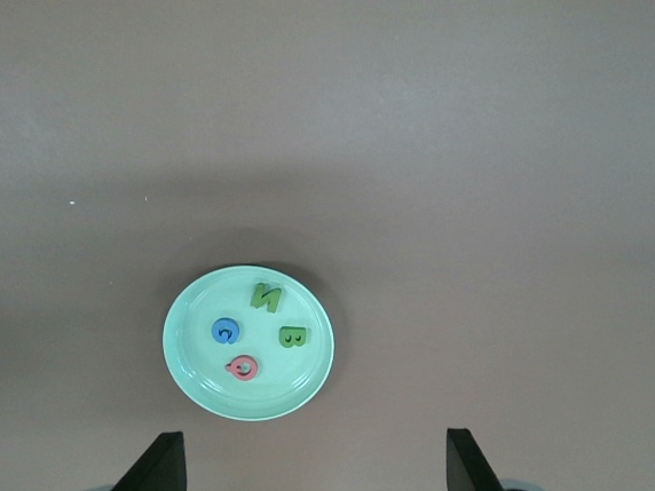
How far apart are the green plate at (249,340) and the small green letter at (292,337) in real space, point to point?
2.1 inches
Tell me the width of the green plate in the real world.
7.8 inches
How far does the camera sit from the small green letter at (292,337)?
21.0 inches
